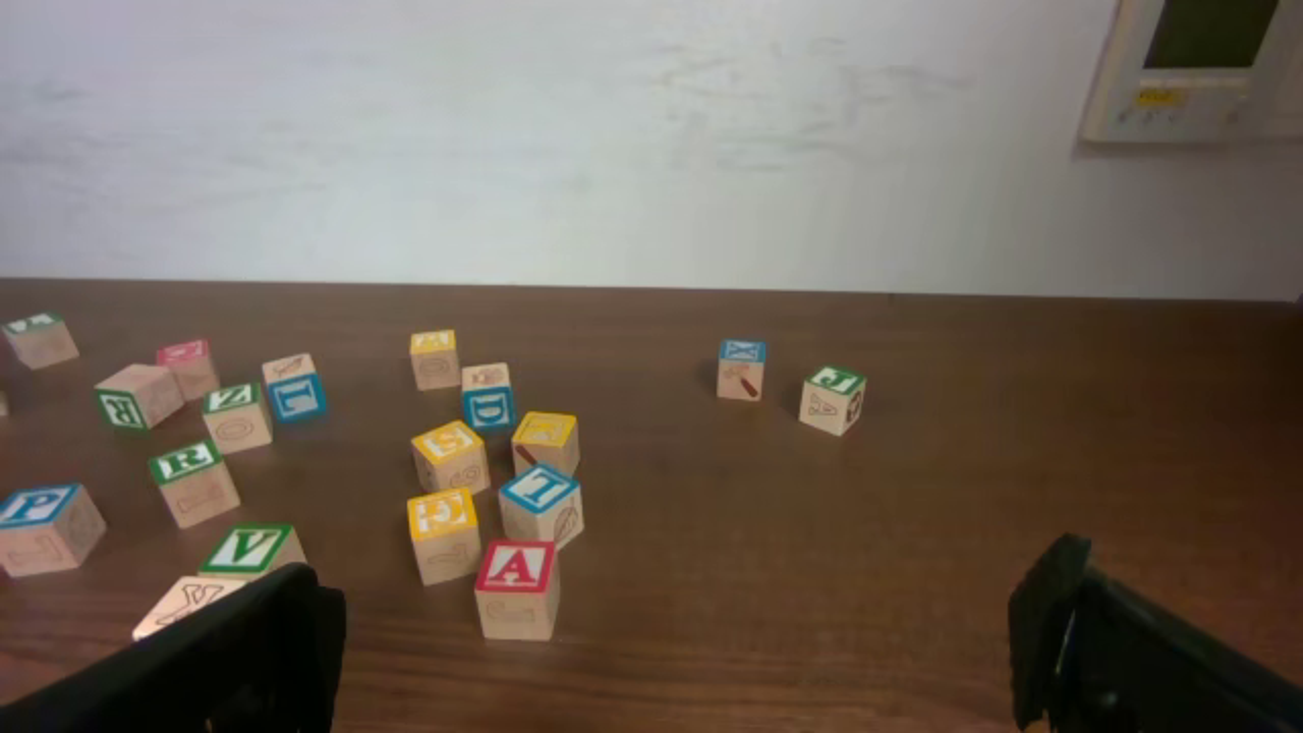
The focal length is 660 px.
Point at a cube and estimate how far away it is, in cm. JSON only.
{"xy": [51, 522], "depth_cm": 31.2}
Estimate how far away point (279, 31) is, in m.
0.54
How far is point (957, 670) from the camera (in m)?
0.28
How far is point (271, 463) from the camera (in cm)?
40.1
